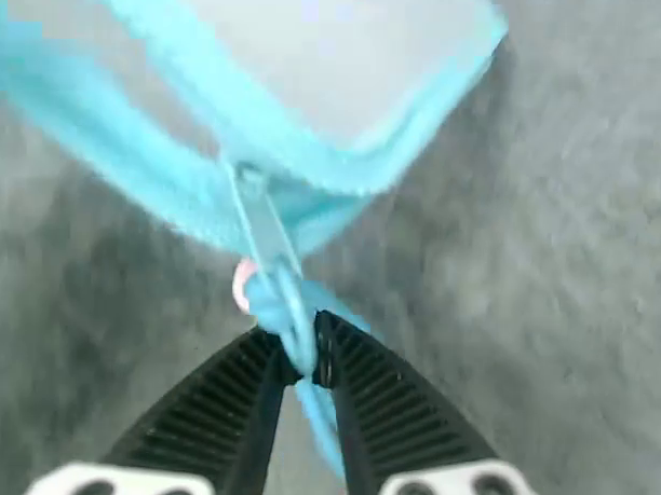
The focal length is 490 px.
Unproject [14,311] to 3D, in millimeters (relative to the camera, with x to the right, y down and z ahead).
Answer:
(-120, 24, 189)

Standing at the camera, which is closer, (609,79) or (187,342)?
(187,342)

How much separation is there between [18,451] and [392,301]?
14.6 centimetres

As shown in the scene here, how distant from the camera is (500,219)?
211 mm

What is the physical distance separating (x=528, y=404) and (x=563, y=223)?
0.080m

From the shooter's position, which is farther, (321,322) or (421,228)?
(421,228)

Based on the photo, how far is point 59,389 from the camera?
0.596 feet

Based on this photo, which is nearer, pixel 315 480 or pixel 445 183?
pixel 315 480

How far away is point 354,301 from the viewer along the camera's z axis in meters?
0.197

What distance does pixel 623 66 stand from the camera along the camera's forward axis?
0.777 ft

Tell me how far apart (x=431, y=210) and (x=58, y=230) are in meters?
0.153

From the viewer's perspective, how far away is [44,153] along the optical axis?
0.670ft

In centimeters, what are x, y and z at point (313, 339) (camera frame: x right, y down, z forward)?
(-0.4, 2.3, 12.0)

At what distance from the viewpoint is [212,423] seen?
8.9 cm

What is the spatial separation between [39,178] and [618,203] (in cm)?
24.9

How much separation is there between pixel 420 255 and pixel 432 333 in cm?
3.3

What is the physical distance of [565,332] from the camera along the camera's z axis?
7.81 inches

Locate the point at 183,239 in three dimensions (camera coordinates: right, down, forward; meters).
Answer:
(-0.060, -0.003, 0.199)

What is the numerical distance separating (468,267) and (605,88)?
118mm

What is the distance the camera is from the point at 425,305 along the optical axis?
19.8cm

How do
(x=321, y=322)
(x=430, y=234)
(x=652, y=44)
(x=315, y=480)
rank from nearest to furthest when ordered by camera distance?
(x=321, y=322) → (x=315, y=480) → (x=430, y=234) → (x=652, y=44)

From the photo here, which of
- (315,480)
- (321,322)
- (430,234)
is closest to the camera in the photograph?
(321,322)

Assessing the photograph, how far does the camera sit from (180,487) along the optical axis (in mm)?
73
